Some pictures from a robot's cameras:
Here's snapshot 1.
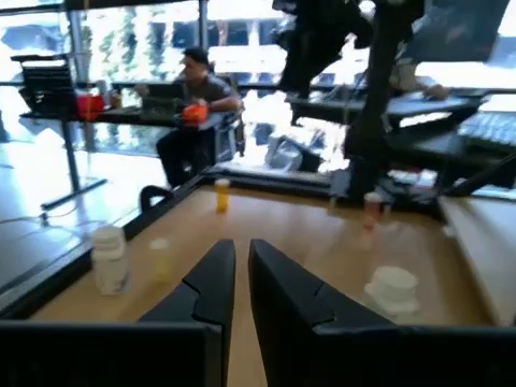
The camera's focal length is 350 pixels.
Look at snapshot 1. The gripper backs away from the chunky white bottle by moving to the right.
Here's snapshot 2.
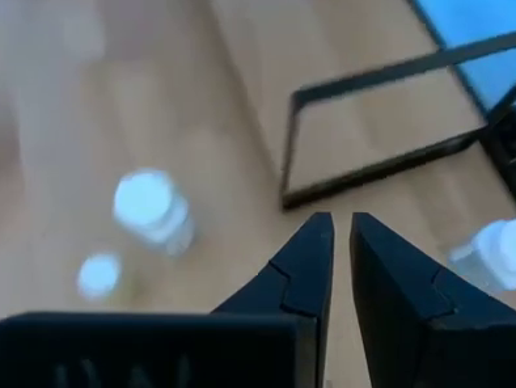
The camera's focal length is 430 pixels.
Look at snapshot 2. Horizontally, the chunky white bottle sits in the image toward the right.
